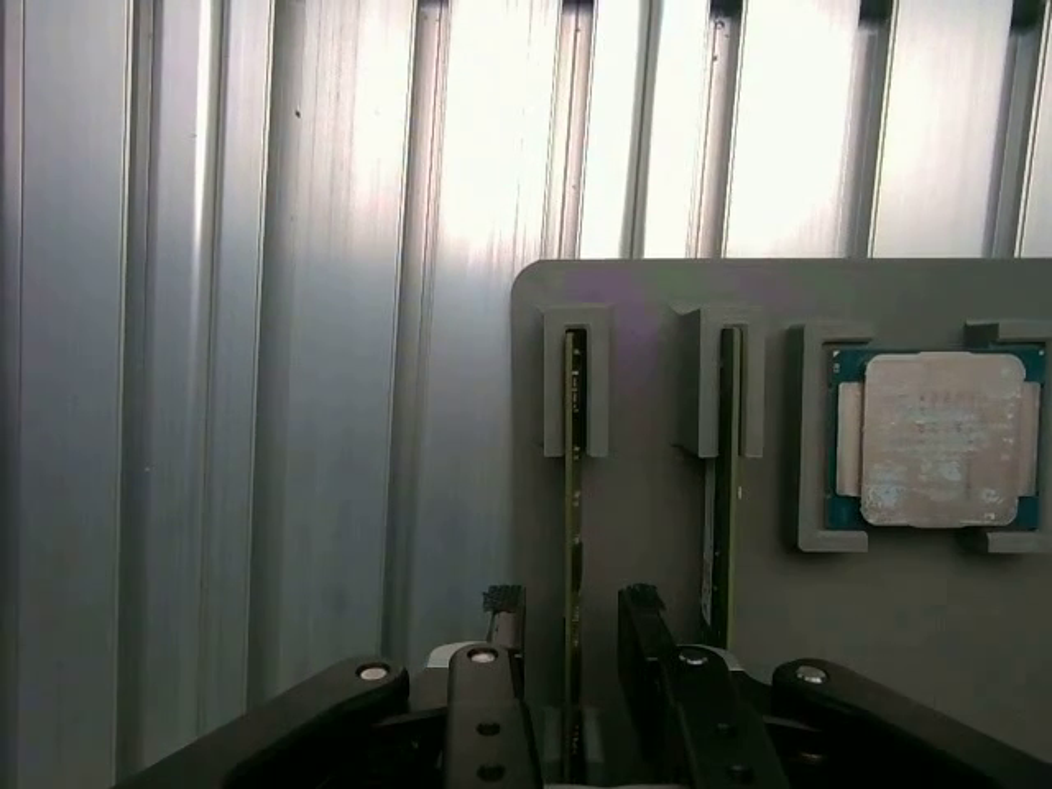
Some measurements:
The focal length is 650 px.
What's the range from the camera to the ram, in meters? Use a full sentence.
The scene depth at the ram is 0.157 m.
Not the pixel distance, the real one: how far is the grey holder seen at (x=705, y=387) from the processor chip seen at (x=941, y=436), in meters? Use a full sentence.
The processor chip lies at a distance from the grey holder of about 0.061 m.
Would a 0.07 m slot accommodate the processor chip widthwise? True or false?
True.
